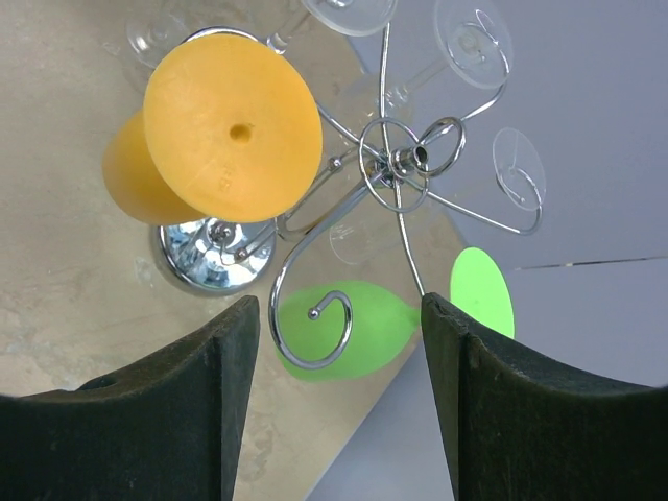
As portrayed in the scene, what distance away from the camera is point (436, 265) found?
2.369 ft

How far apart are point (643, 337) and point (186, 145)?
57.3 cm

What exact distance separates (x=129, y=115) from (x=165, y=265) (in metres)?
0.174

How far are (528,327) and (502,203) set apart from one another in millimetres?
212

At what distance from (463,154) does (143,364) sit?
0.672 meters

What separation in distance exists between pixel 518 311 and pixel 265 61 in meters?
0.621

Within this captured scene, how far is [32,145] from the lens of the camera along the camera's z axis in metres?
0.403

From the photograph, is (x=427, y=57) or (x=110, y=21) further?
(x=427, y=57)

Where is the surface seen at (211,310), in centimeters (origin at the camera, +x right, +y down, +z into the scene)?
(-15.5, 6.5, 49.0)

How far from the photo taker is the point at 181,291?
47.1 cm

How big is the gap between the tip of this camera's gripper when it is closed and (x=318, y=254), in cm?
43.6

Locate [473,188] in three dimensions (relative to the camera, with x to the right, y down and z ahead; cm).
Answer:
(23.1, -11.8, 71.5)

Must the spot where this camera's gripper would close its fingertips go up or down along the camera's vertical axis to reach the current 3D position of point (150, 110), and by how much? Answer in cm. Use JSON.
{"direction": "up", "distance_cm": 6.9}

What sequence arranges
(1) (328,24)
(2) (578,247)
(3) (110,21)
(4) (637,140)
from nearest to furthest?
(1) (328,24) < (3) (110,21) < (4) (637,140) < (2) (578,247)

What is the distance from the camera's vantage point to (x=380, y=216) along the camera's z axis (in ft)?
2.152

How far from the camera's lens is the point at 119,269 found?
1.432 ft

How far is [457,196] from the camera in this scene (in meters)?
0.746

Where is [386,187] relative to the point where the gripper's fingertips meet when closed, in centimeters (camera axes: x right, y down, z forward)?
(2.8, -5.6, 9.4)

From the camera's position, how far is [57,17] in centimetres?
42.5

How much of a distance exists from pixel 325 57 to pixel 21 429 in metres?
0.663

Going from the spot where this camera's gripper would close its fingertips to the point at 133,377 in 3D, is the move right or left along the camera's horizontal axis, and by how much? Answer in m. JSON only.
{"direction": "left", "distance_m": 0.038}

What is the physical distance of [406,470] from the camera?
52.9cm

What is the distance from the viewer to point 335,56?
635 mm

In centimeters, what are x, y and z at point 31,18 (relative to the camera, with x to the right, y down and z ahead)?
(-31.4, -24.2, 41.2)

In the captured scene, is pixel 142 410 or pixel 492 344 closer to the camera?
pixel 142 410

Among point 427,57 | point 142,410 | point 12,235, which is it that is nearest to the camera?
point 142,410

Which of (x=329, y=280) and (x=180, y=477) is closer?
(x=180, y=477)
